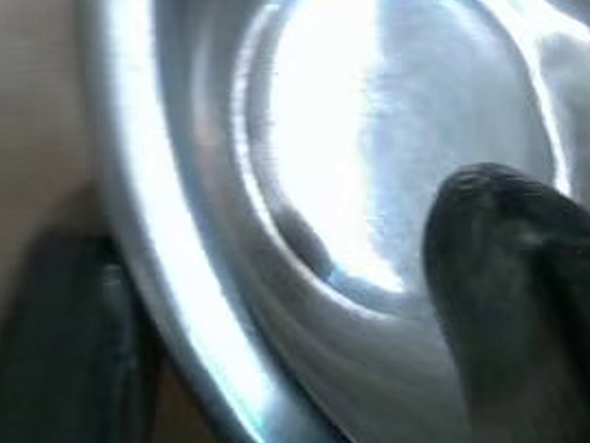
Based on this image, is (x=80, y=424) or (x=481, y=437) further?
(x=481, y=437)

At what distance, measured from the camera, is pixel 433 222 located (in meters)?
0.102

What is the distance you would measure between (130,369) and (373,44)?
0.091 metres

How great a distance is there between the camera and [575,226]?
8.5cm

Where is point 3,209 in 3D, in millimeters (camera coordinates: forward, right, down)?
(118, -39, -2)

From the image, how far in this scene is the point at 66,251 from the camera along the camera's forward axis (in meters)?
0.075

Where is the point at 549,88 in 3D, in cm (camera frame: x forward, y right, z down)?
(15.7, 4.4, -2.3)

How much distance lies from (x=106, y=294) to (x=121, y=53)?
0.064ft

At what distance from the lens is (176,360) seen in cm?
7.1

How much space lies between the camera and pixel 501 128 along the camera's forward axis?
0.500ft

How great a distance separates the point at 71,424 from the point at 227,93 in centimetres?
8.0

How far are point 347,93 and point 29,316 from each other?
3.31 inches

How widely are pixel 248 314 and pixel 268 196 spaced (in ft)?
0.198

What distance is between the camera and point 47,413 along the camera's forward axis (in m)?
0.060

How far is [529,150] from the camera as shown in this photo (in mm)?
154

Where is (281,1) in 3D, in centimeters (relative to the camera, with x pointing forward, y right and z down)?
(13.8, -0.2, -3.5)

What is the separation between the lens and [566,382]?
0.069 metres

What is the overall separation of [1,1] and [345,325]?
0.235 feet

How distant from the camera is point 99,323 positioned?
6.7 cm
